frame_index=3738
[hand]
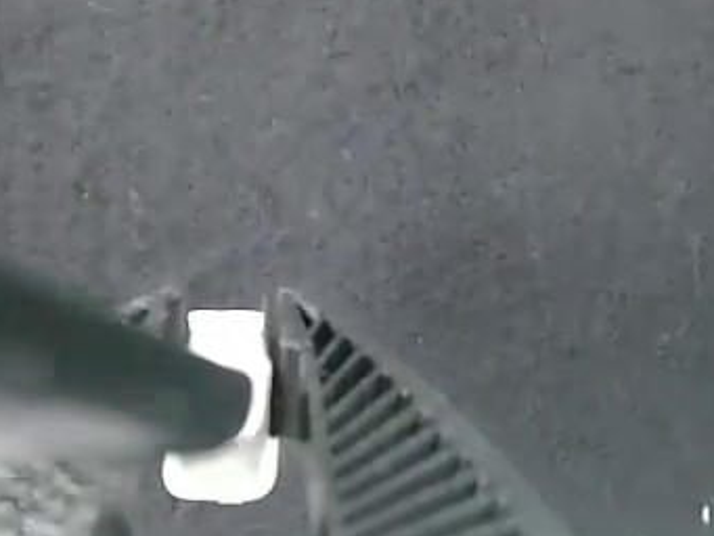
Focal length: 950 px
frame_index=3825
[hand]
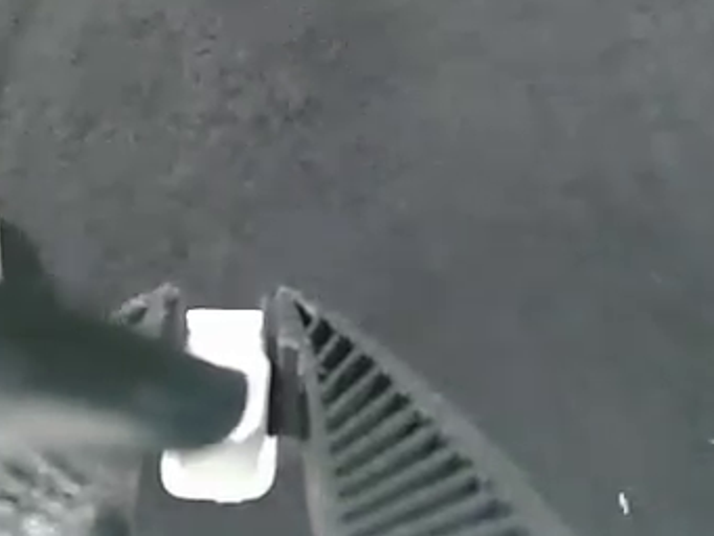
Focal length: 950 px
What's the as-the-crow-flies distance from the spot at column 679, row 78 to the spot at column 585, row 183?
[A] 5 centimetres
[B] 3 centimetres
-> [B] 3 centimetres
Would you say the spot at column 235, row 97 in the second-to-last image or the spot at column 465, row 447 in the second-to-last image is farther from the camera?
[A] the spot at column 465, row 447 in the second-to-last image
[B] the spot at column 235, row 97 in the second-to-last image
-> [B] the spot at column 235, row 97 in the second-to-last image
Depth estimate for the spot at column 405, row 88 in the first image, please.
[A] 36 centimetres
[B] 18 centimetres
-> [B] 18 centimetres
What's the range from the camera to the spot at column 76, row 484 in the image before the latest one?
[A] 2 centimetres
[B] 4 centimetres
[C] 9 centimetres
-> [C] 9 centimetres
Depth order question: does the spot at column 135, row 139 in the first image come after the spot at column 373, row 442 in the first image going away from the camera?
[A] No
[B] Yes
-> [B] Yes
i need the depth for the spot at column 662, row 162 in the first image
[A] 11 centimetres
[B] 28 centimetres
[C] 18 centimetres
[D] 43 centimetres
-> [C] 18 centimetres
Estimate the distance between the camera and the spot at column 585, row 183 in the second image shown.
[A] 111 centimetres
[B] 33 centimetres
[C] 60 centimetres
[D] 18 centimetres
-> [D] 18 centimetres
